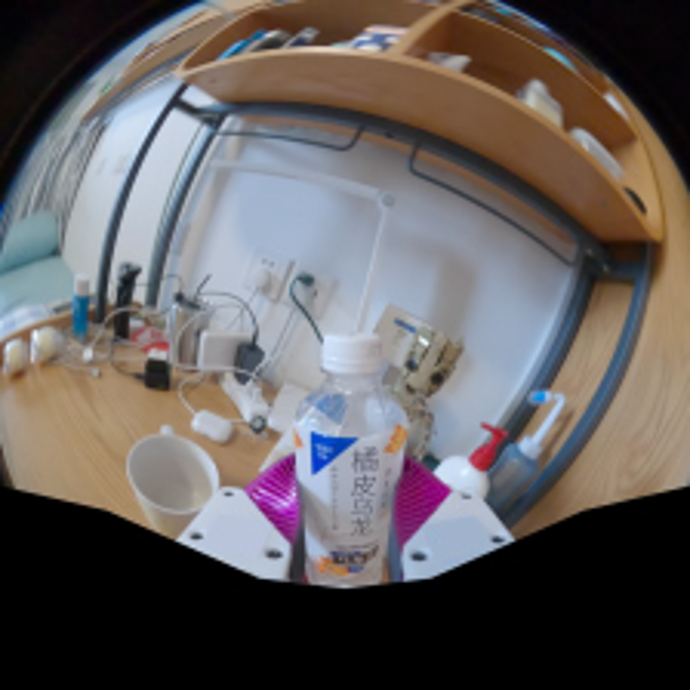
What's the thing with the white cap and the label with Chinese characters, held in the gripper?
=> It's a plastic drink bottle.
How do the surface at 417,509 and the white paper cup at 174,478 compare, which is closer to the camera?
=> the surface at 417,509
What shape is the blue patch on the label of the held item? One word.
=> Triangle
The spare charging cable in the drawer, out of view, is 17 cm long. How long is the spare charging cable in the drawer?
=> 17 cm
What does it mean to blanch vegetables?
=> Boil briefly, then chill in ice water
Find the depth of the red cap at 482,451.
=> 25.8 centimeters
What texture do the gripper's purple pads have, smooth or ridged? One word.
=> Ridged
